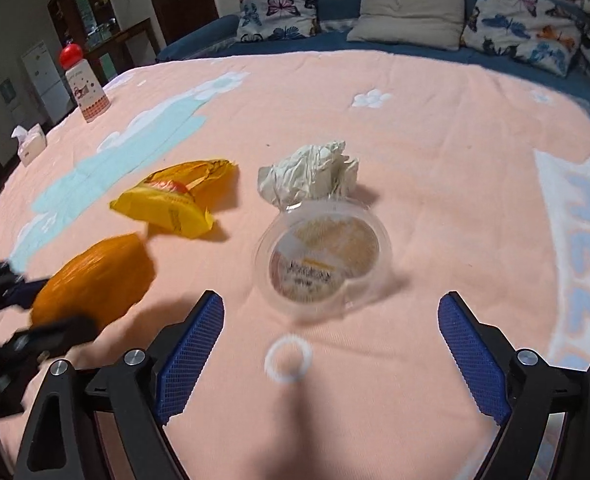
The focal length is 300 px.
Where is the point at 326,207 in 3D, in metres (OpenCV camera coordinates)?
(0.014, -0.015, 0.135)

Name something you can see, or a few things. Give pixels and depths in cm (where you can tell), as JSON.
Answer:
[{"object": "paper ball", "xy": [311, 177], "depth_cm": 17.4}, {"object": "tissue box", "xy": [31, 145]}, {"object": "plastic cup", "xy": [323, 257], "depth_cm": 14.5}, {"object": "red lid", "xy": [71, 56]}]

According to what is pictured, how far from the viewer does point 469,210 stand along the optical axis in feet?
0.593

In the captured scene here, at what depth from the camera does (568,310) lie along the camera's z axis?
120mm

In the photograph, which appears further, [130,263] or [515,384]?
[130,263]

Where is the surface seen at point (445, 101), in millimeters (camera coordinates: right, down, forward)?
(158, -146, 265)

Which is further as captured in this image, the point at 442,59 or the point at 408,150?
the point at 442,59

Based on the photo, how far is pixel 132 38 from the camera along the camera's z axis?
239.5 cm

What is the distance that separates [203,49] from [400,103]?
5.847ft

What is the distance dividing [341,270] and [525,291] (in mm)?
113

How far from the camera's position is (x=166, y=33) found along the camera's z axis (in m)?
2.296

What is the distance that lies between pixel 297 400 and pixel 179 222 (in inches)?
5.91

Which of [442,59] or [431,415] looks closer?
[431,415]

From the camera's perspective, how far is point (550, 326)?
0.120 meters

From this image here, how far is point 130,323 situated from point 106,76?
12.159ft

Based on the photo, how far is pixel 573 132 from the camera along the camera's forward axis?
0.197 m

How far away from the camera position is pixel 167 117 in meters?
0.396

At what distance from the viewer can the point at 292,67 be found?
1.284 ft
